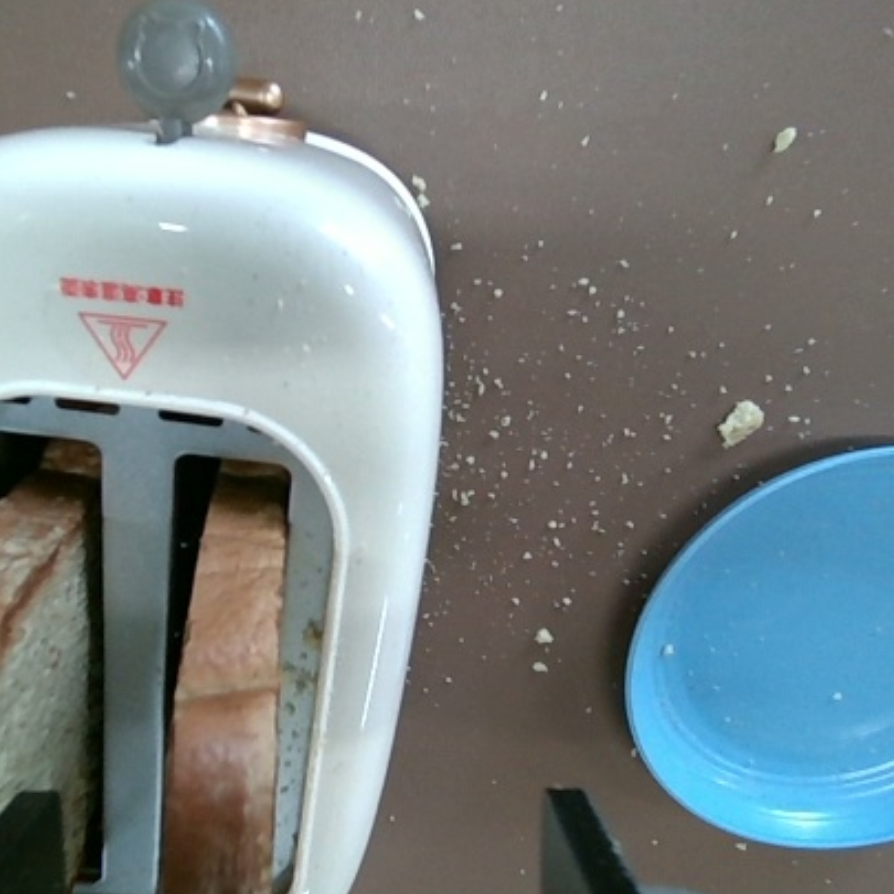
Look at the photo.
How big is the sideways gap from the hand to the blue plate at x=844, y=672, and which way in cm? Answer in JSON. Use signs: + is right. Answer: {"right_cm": 22.9}
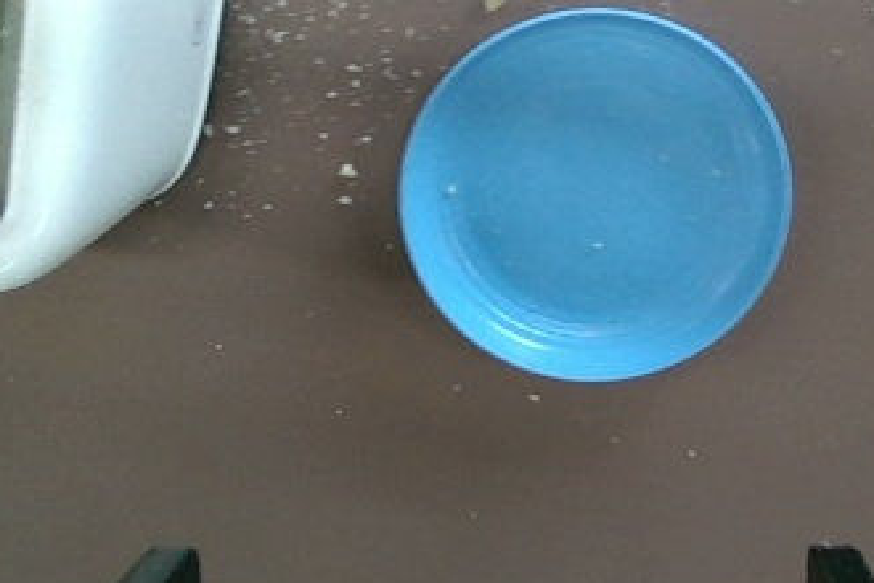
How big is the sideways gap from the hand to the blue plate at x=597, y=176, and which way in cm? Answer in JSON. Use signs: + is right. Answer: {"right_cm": 2.3}
